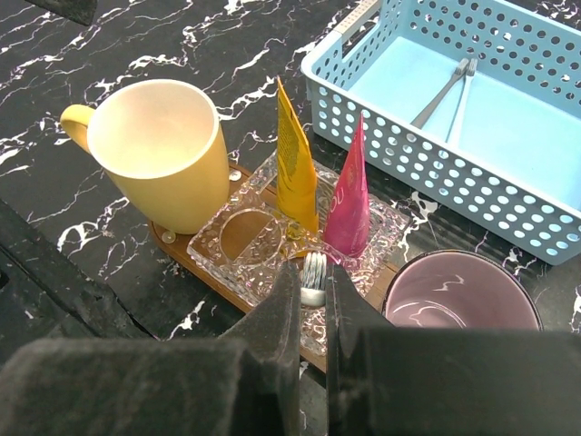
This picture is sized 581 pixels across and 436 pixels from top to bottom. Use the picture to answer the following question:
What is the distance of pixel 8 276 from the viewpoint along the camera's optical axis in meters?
0.355

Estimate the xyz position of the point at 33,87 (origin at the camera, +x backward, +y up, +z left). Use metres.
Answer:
(-0.457, 0.144, 0.283)

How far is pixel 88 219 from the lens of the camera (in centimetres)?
37.5

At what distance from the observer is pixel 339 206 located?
0.706ft

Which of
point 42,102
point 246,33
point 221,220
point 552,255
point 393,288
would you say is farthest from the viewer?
point 246,33

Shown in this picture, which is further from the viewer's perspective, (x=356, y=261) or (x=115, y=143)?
(x=115, y=143)

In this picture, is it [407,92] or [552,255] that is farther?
[407,92]

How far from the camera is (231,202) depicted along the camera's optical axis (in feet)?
0.831

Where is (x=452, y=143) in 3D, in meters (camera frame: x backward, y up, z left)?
(-0.396, 0.077, -0.168)

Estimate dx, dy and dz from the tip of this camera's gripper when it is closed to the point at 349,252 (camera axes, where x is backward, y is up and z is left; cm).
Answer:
(-8.2, -0.2, -3.1)

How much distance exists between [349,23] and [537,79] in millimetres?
222

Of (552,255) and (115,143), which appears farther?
(552,255)

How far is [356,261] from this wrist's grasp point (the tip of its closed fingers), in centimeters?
8.9

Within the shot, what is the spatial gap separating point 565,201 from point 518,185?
0.130 metres

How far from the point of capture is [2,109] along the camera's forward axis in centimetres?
44.2

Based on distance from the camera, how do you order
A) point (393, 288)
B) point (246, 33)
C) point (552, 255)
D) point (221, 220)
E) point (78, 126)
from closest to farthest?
point (393, 288) < point (221, 220) < point (78, 126) < point (552, 255) < point (246, 33)

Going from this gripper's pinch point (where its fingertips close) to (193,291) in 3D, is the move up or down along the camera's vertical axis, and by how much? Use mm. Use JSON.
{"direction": "down", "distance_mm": 43}

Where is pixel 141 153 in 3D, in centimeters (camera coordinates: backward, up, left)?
(-28.2, 4.5, 10.3)

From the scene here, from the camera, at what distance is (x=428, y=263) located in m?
0.229

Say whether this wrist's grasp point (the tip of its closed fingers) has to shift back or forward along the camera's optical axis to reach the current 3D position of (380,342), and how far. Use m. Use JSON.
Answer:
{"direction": "back", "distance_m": 0.116}

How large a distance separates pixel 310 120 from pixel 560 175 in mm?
265

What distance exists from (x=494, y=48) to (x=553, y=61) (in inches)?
2.44

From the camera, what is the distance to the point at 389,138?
0.336 m

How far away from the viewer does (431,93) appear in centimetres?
43.4

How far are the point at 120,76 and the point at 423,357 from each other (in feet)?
1.659

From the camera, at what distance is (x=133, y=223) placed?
37.1 cm

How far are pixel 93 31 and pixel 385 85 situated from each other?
362 mm
